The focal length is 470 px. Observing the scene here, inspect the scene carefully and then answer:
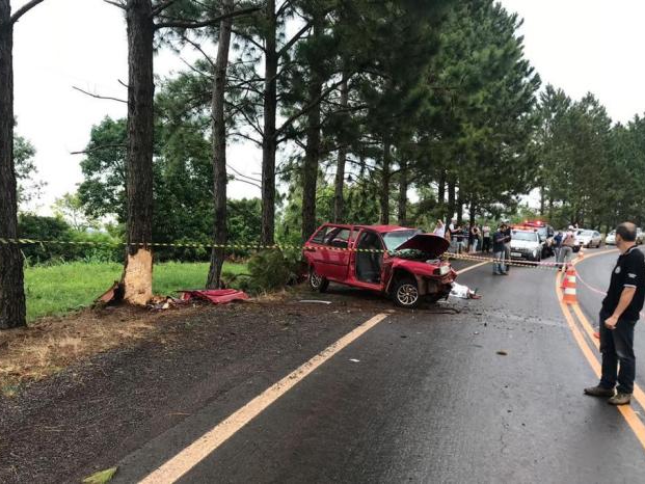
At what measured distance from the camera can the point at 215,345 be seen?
612 centimetres

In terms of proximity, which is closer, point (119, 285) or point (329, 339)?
point (329, 339)

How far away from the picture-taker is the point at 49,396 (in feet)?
14.0

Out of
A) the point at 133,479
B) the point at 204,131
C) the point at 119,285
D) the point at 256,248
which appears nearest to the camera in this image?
the point at 133,479

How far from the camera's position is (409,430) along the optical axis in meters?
4.01

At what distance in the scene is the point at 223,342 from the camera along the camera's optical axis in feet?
20.6

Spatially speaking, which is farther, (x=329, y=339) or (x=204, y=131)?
(x=204, y=131)

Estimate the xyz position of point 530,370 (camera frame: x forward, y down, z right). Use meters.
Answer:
(5.88, 1.58, 2.56)

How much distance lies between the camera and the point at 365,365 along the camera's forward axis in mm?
5727

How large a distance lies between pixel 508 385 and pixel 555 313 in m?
5.50

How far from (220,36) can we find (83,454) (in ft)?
34.7

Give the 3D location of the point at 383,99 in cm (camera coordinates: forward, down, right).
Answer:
(1061, -318, 136)

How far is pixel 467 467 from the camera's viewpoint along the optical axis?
3469 mm

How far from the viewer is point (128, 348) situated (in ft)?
18.8

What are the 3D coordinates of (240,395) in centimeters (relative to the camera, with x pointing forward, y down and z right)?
(452, 146, -78)

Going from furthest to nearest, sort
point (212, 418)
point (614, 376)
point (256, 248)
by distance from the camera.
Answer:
point (256, 248) → point (614, 376) → point (212, 418)

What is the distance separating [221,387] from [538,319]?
22.5ft

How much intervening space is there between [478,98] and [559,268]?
10.7 m

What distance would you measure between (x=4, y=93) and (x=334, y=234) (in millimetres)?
6765

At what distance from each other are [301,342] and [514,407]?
2868 millimetres

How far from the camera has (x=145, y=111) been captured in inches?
315

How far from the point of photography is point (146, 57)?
7.98 metres

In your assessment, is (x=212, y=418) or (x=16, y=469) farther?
(x=212, y=418)
